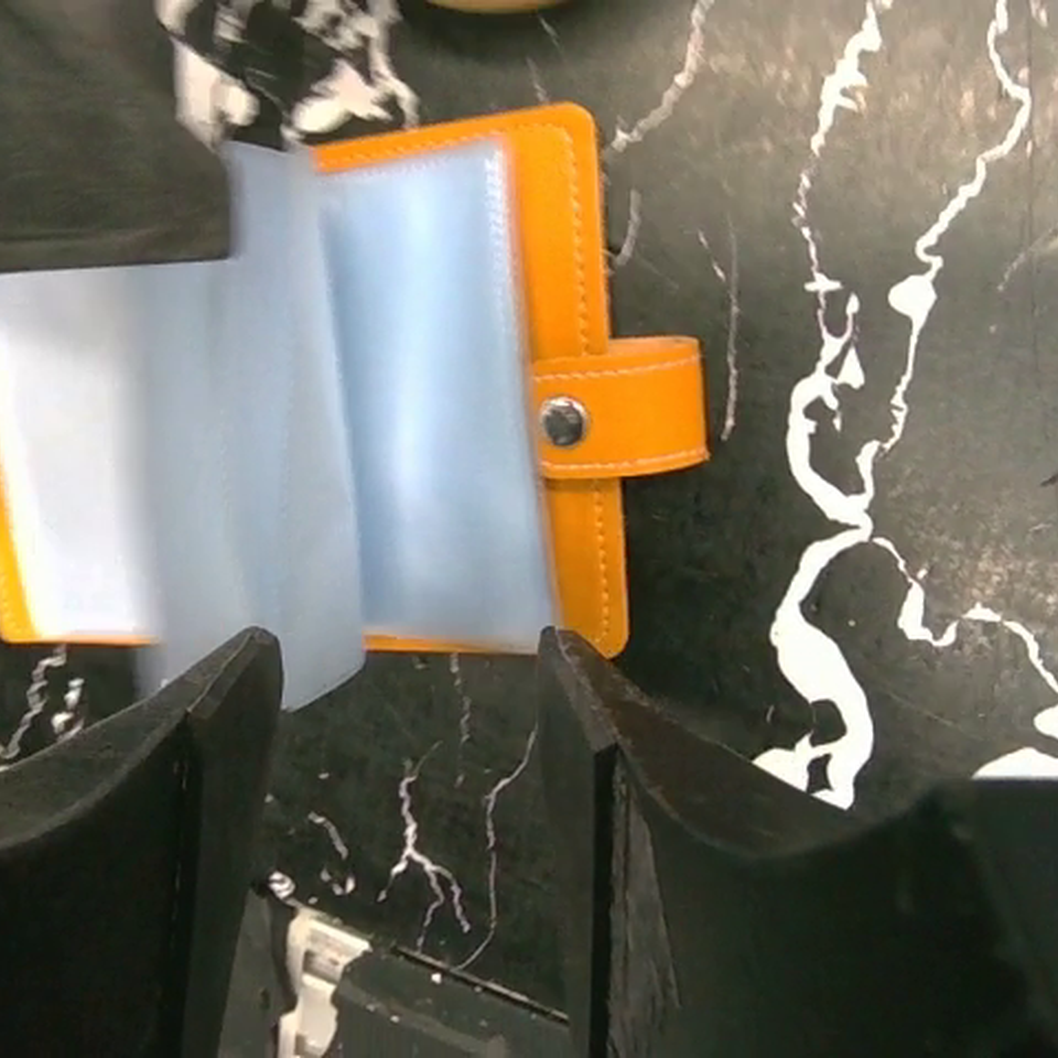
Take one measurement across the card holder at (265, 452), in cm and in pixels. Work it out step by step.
True size ≈ 10.1 cm
Edge pixels: (288, 155), (366, 647)
Size in the image = sqrt((366 - 288)^2 + (647 - 155)^2) = 498 px
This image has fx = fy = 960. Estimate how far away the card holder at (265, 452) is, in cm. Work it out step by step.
Depth = focal length * true size / size in the image = 960 * 10.1 / 498 = 19.5 cm
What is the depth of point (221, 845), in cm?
10.5
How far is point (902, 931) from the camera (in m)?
0.037
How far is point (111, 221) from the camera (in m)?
0.117
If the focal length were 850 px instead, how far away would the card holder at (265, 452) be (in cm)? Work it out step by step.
Depth = focal length * true size / size in the image = 850 * 10.1 / 498 = 17.2 cm
